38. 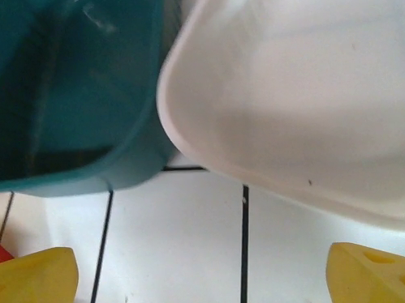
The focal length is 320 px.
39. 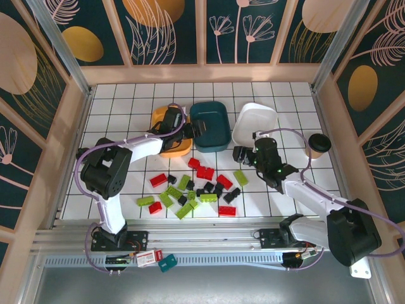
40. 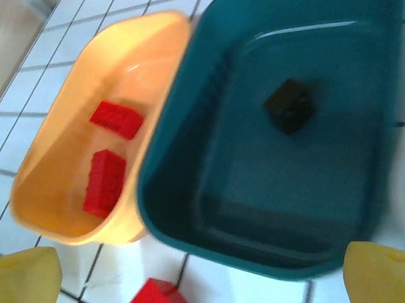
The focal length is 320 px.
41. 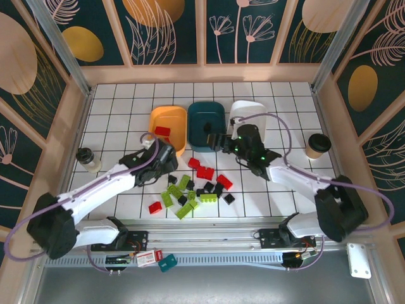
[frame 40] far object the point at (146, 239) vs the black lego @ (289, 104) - The point at (146, 239)
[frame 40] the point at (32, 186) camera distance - 33.4 centimeters
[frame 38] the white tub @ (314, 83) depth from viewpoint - 21.2 centimeters
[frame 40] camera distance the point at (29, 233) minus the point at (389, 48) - 16.9 centimeters
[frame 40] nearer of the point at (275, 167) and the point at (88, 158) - The point at (275, 167)
